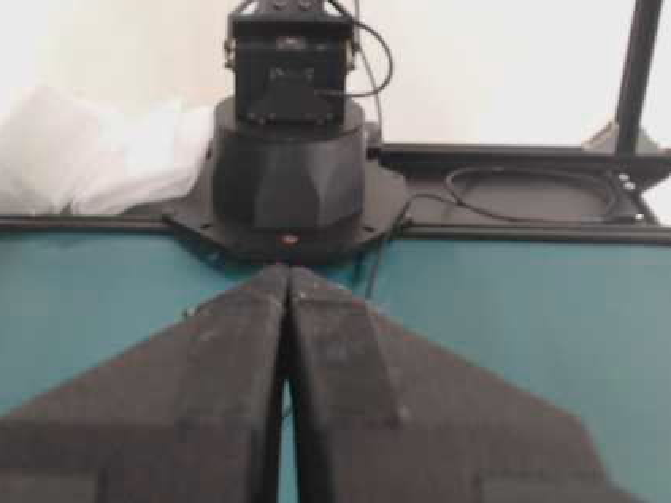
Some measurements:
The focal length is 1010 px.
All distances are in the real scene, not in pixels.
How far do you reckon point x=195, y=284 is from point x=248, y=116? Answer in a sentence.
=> The 3D distance between point x=195, y=284 and point x=248, y=116 comes to 0.123 metres.
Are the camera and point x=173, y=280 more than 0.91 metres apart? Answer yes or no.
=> no
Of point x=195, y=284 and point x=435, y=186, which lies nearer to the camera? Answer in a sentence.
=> Of point x=195, y=284 and point x=435, y=186, the lower depth value goes to point x=195, y=284.
